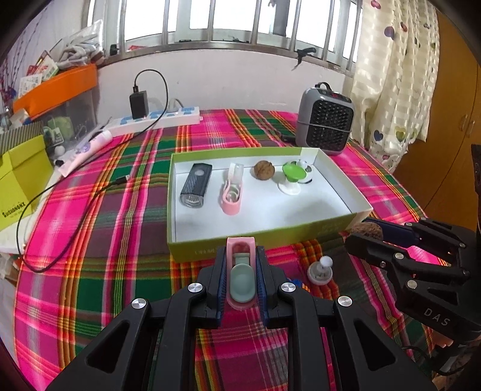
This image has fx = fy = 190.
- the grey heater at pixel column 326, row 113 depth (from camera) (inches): 11.1
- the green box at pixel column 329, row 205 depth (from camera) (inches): 9.5
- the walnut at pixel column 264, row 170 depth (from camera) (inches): 9.9
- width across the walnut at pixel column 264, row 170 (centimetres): 2.9
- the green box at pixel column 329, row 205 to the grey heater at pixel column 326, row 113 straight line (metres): 0.175
